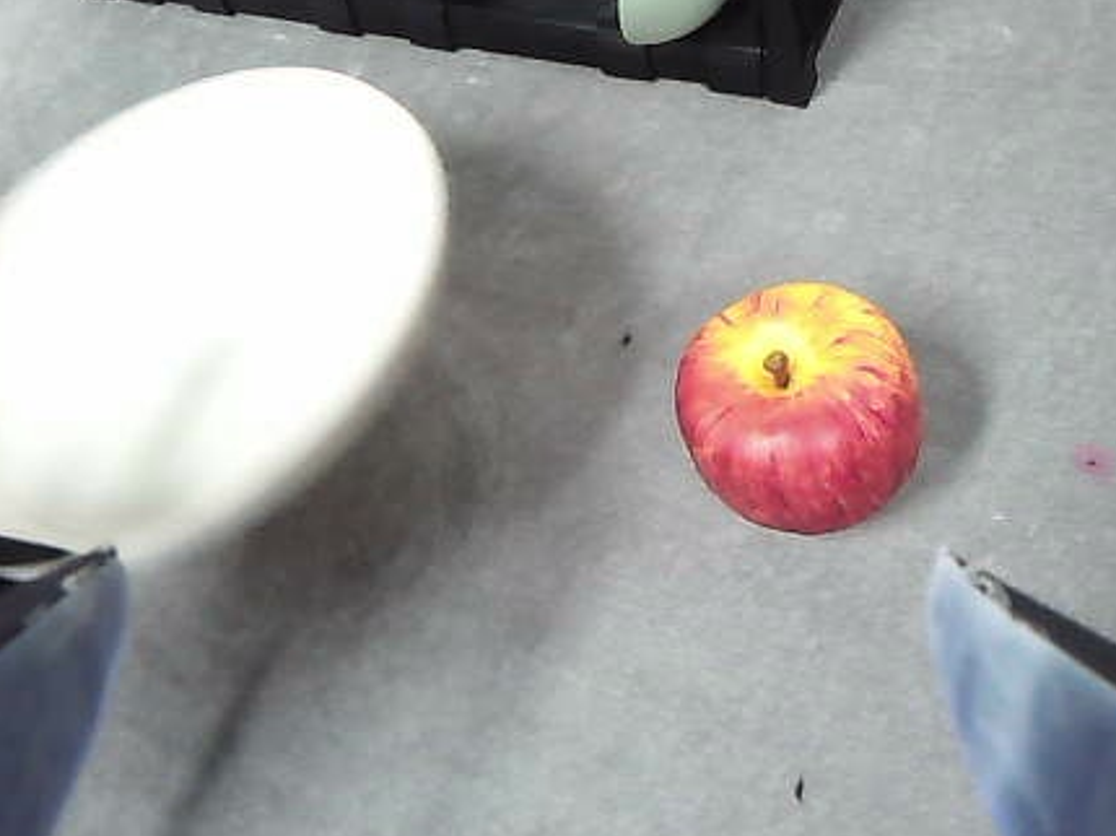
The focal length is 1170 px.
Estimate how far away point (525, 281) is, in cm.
45.2
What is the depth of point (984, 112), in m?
0.429
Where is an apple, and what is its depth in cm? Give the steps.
Pixel: (798, 398)
Endpoints: (770, 290), (830, 531)
Span in pixels = √((830 - 770)² + (531 - 290)²) = 248 px
Actual span ≈ 7.3 cm
Depth = focal length × actual span / span in pixels = 1170 × 7.3 / 248 = 34.4 cm
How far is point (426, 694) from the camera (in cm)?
38.1
